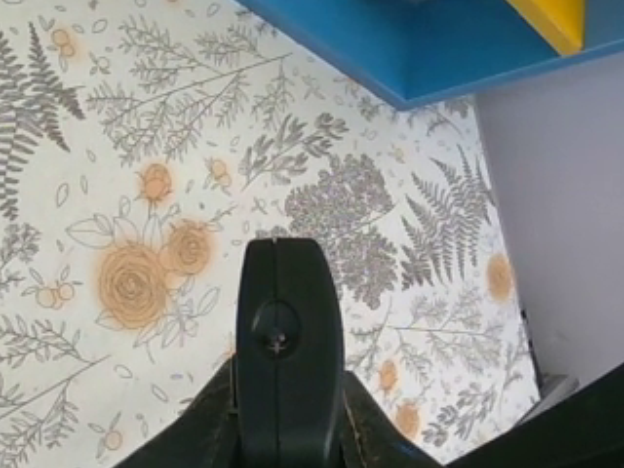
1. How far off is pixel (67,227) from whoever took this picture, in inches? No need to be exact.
I'd estimate 14 in.
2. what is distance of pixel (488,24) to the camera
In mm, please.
About 523 mm from the camera.
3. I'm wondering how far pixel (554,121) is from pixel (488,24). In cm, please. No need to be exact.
It's about 17 cm.
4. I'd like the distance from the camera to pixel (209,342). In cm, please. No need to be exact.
Pixel (209,342) sits about 42 cm away.
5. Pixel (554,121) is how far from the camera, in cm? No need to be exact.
Pixel (554,121) sits about 66 cm away.
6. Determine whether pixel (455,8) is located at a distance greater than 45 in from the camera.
No.
